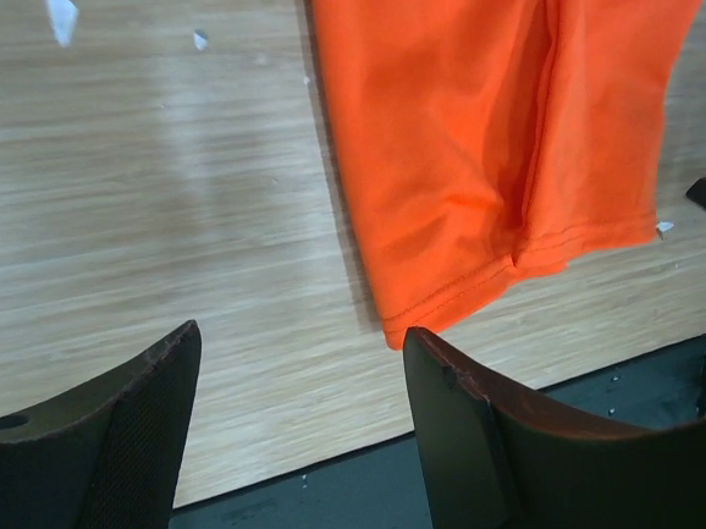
The orange cloth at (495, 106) sideways from the fingers: how far, in cm? Format: JSON Count right as positive.
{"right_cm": 8.7}

how far is the orange cloth in front of gripper along the direction its pointing
Answer in cm. Format: JSON
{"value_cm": 11.9}

